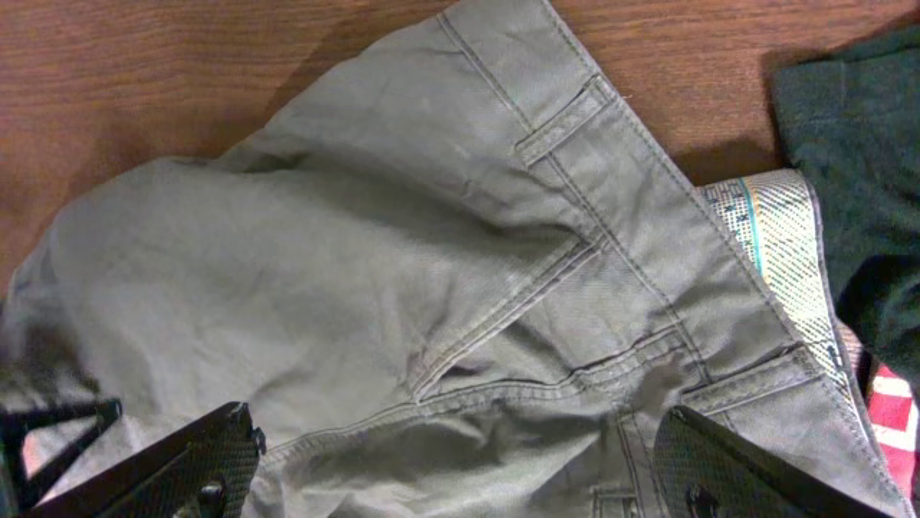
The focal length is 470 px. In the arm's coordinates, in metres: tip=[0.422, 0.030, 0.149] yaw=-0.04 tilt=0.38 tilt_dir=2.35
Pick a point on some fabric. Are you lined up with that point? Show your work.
Fabric: at (446, 274)
Going straight down, the gripper lands at: (536, 287)
Error right in the picture ≈ -0.042 m
Error up in the picture ≈ 0.003 m
Picture right, in the arm's axes = (cos(yaw), sin(yaw)) = (cos(-0.04), sin(-0.04)) = (0.999, -0.040)
Picture up, in the arm's axes = (-sin(yaw), cos(yaw)) = (0.040, 0.999)
Move = error right * picture right + error up * picture up = -0.042 * (0.999, -0.040) + 0.003 * (0.040, 0.999) = (-0.042, 0.005) m
Goal = tip + move = (0.422, 0.030) + (-0.042, 0.005) = (0.380, 0.035) m
Length of the move = sqrt((-0.042)^2 + 0.005^2) = 0.042 m
Lined up (within 0.02 m)? 0.042 >= 0.02, so no
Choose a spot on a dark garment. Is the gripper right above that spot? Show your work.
Dark garment: at (844, 95)
Going straight down, the gripper lands at: (536, 287)
Error right in the picture ≈ 0.118 m
Error up in the picture ≈ 0.083 m
Picture right, in the arm's axes = (cos(yaw), sin(yaw)) = (cos(-0.04), sin(-0.04)) = (0.999, -0.040)
Picture up, in the arm's axes = (-sin(yaw), cos(yaw)) = (0.040, 0.999)
Move = error right * picture right + error up * picture up = 0.118 * (0.999, -0.040) + 0.083 * (0.040, 0.999) = (0.121, 0.078) m
Goal = tip + move = (0.422, 0.030) + (0.121, 0.078) = (0.543, 0.108) m
Length of the move = sqrt(0.121^2 + 0.078^2) = 0.144 m
Lined up (within 0.02 m)? 0.144 >= 0.02, so no
